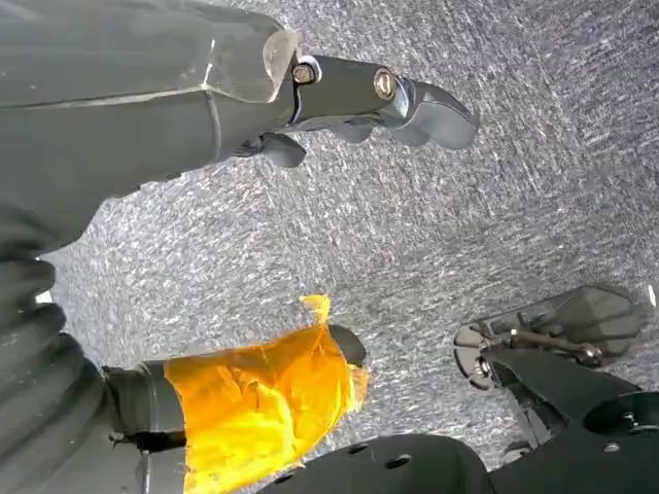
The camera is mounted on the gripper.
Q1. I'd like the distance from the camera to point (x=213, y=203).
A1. 0.870 meters

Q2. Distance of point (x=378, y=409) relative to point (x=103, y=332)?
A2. 0.766 meters

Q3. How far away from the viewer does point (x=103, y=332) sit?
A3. 1.134 meters

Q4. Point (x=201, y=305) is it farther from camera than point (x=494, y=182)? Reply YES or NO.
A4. YES

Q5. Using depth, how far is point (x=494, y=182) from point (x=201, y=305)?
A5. 0.630 meters

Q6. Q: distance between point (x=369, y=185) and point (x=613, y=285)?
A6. 0.357 meters

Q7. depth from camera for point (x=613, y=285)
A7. 0.507 meters

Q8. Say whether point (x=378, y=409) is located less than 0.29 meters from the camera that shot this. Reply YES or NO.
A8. NO

